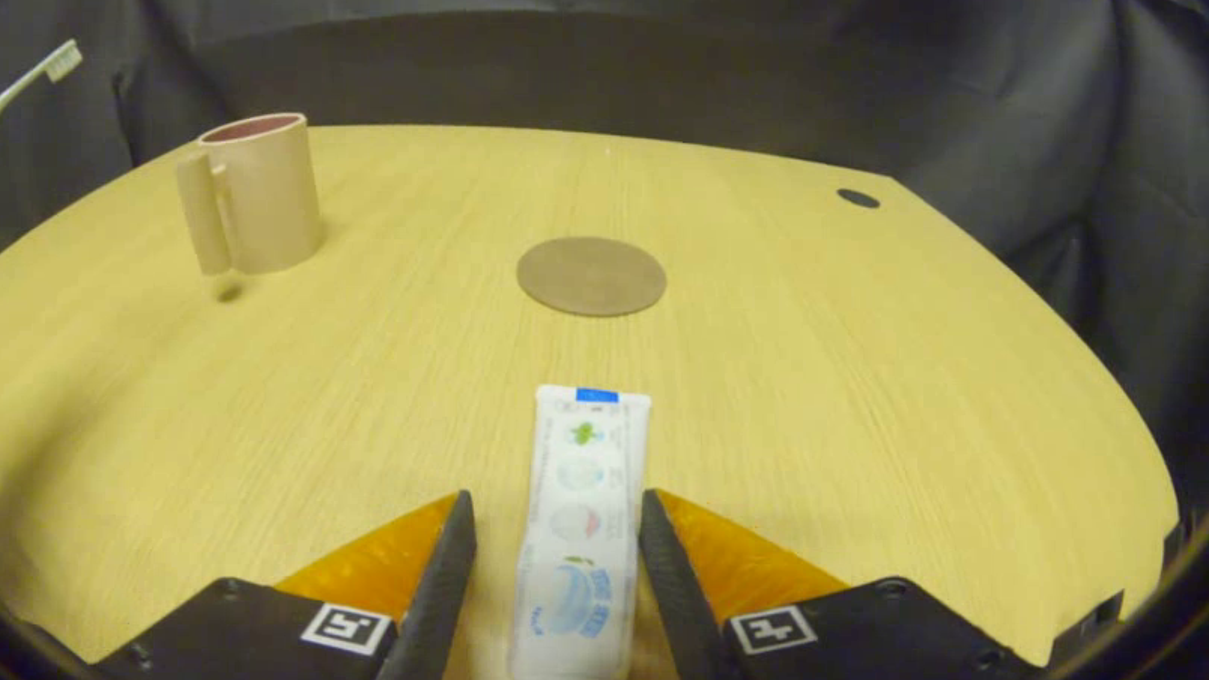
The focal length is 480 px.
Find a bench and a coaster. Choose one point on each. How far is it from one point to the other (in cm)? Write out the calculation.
Bench: pixel (232, 411), depth ≈ 17.4 cm
Coaster: pixel (591, 274), depth ≈ 29.3 cm
Gap across the image ≈ 18.3 cm
Depth gap = 29.3 − 17.4 = 11.9 cm
Total distance = √(gap across the image² + depth gap²) = √(18.3² + 11.9²) = 21.8 cm
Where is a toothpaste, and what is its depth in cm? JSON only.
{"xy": [578, 554], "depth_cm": 12.7}
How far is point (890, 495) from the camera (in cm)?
14.9
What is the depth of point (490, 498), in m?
0.154
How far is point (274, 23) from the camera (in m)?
0.513
